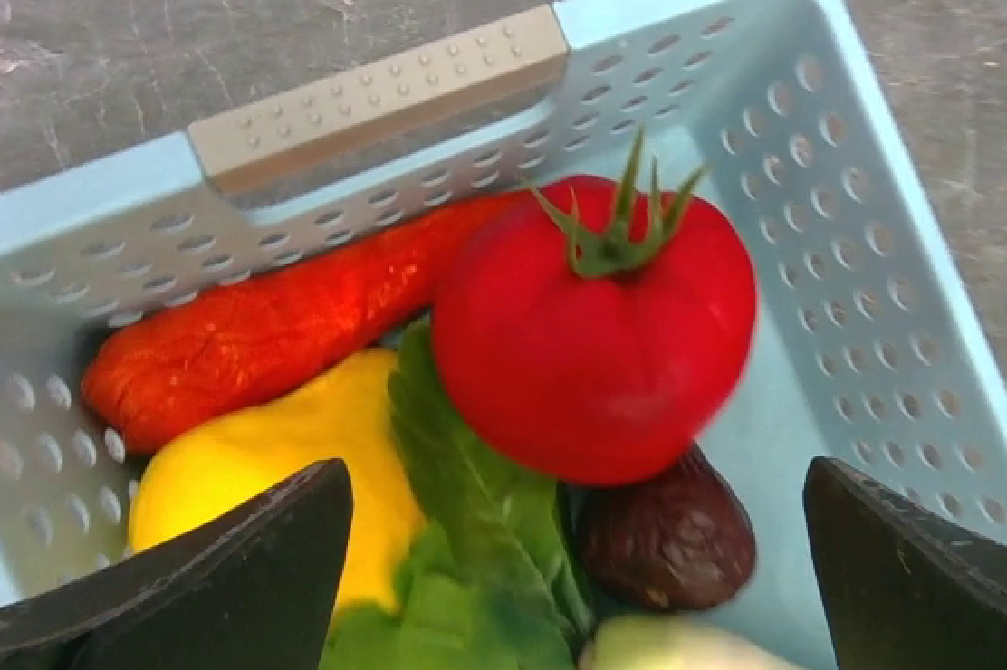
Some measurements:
If this photo were printed across a two-page spread, which page would the carrot be on, right or left?
left
Which side of the glossy round red toy tomato @ <594, 308>, right or left in the camera view, faces away from the carrot?
right
If a marble started at the light-blue basket @ <712, 49> and rolled straight toward the left edge of the photo, would it cross the photo's centre line?
yes
If the light-blue basket @ <712, 49> gets towed away from the middle of the image, which side goes last, left or right?
left
